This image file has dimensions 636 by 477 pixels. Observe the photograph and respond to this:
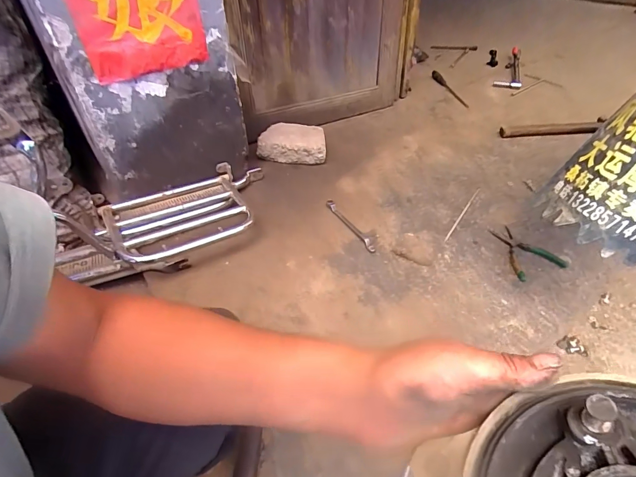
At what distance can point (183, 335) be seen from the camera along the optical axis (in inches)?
11.82

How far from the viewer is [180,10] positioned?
812 millimetres

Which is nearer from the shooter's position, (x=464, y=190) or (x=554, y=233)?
(x=554, y=233)

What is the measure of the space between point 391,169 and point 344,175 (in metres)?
0.154

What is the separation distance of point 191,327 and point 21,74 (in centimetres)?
95.7

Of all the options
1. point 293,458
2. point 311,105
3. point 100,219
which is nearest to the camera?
point 293,458

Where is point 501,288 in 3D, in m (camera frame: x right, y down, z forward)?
(0.437, 0.118, 0.885)

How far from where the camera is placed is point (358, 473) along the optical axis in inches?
23.45

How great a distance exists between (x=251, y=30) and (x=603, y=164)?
0.971 meters

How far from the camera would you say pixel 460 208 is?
3.553ft

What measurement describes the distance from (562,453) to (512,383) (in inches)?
1.69

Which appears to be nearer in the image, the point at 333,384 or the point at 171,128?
the point at 333,384

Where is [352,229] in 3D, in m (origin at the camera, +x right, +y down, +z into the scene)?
(0.093, -0.025, 1.004)

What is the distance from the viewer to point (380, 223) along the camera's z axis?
1024 mm

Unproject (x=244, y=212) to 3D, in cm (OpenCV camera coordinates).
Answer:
(-18.8, -6.8, 96.9)

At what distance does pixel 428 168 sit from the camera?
1250 mm

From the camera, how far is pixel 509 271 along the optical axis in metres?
0.912

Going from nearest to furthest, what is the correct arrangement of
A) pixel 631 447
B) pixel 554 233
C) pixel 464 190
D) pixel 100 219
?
pixel 631 447 → pixel 100 219 → pixel 554 233 → pixel 464 190

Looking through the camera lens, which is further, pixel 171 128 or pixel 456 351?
pixel 171 128

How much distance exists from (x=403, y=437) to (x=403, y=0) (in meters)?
1.512

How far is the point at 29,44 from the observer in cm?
89.9

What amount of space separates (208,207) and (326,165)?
44.4 cm

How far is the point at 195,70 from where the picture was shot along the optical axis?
89.5cm
